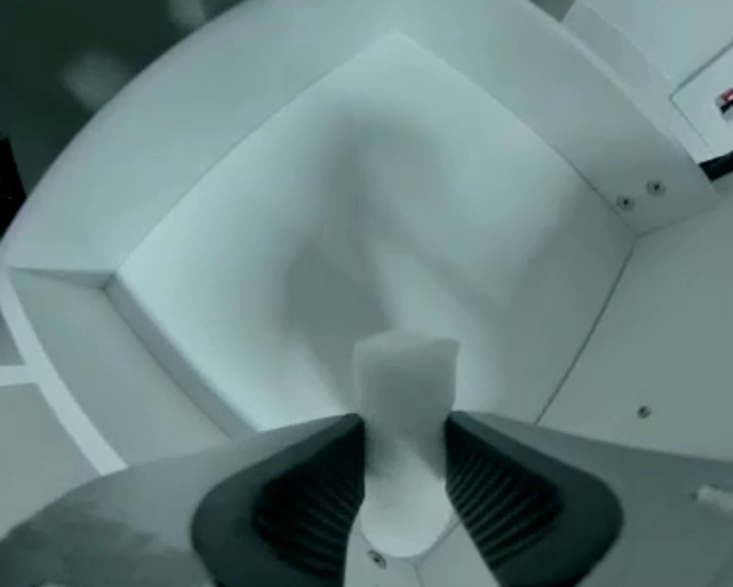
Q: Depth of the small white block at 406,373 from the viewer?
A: 97 millimeters
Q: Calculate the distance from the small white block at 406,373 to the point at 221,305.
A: 132 millimeters
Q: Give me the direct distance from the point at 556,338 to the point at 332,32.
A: 273 millimeters
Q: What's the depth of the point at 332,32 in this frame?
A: 159 millimeters
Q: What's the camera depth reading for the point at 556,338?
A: 189 millimeters
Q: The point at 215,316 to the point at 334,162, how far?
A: 125 millimeters
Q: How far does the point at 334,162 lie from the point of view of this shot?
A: 185 millimeters
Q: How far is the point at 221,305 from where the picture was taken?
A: 176 millimeters
